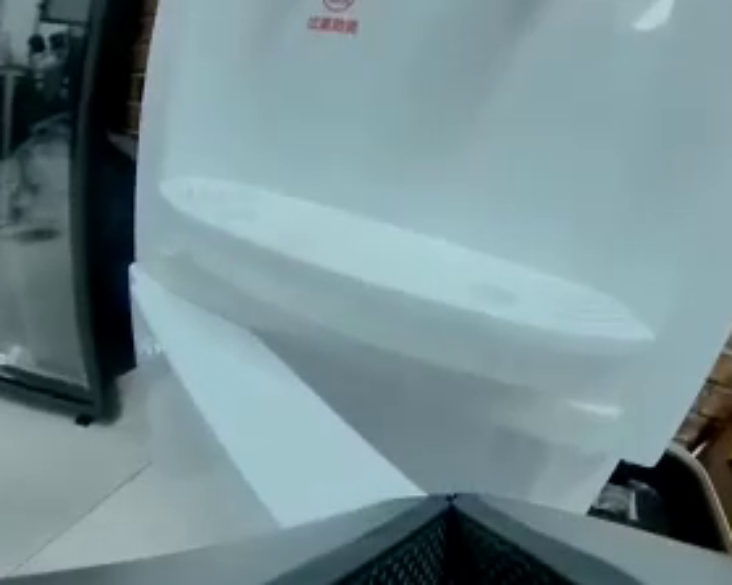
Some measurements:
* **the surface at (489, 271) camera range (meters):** 0.155
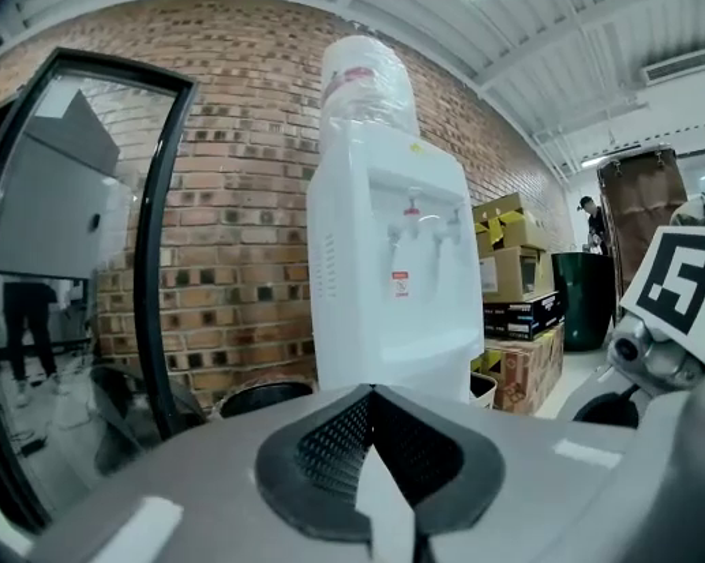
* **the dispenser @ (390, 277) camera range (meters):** 0.326
